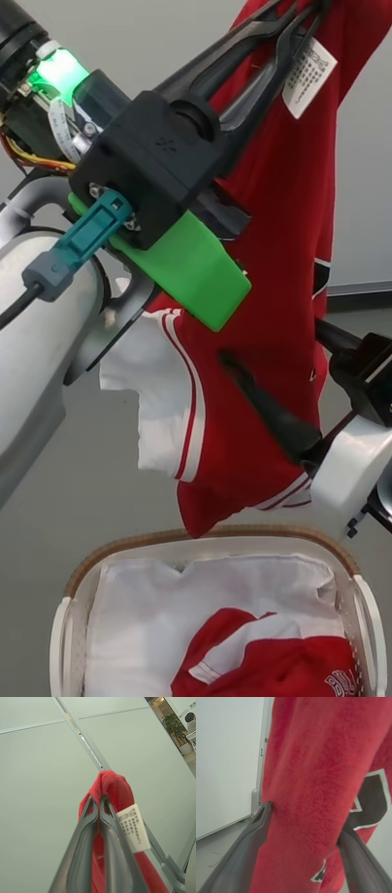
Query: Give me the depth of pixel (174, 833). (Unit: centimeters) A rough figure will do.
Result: 92 centimeters
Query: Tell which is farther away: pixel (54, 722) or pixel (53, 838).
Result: pixel (54, 722)
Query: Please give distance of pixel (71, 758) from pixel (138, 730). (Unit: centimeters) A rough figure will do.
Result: 74 centimeters
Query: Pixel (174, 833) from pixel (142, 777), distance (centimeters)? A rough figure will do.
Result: 45 centimeters
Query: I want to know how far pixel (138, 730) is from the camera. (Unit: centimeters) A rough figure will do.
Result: 111 centimeters
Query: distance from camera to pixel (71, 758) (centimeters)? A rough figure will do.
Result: 69 centimeters
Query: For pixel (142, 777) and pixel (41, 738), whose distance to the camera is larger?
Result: pixel (142, 777)
